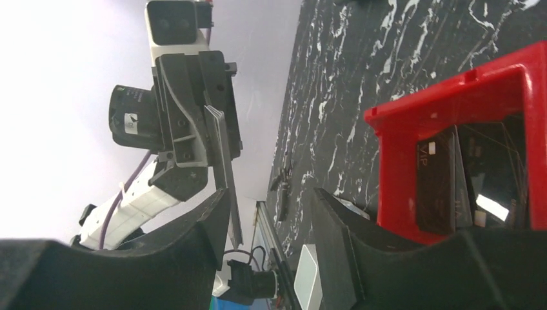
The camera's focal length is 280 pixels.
Operator: distance left right from fingers to the red tray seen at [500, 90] (centimeters)?
Robot: right 13.0 centimetres
Operator: Robot, how far forward along the gripper's axis is the red tray from your fingertips (centimeters)?
Robot: roughly 4.7 centimetres
